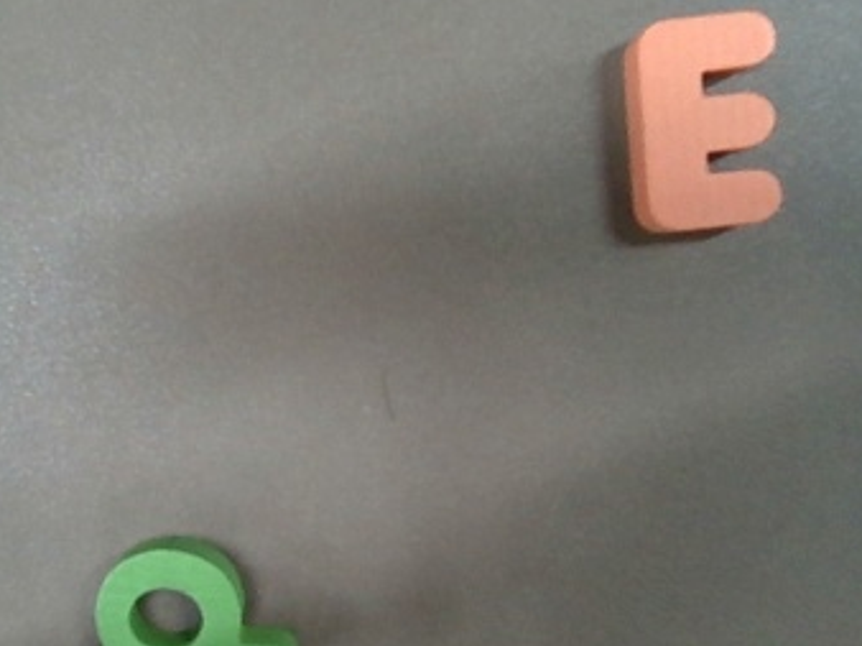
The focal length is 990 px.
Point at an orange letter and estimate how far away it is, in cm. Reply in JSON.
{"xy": [682, 128], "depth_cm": 15.0}
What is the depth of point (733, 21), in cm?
14.8
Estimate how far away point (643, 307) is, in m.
0.161
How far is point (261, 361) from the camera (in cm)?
16.4
